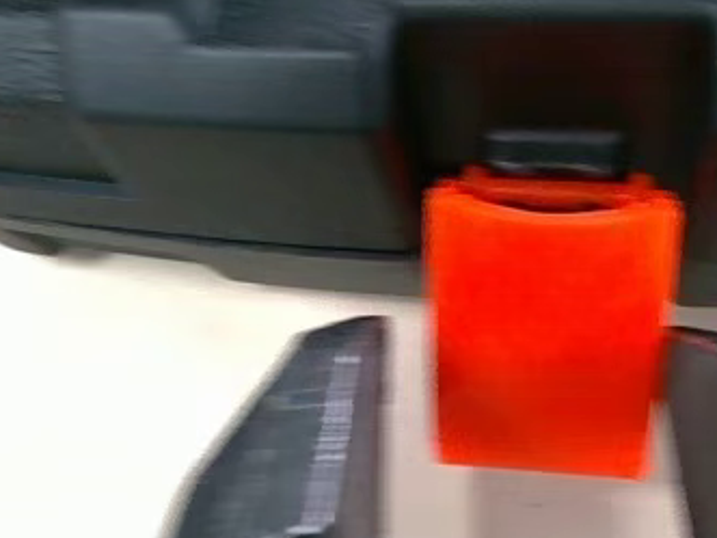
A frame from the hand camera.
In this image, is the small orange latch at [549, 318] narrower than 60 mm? Yes
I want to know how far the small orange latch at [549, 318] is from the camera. Maybe 107 mm.
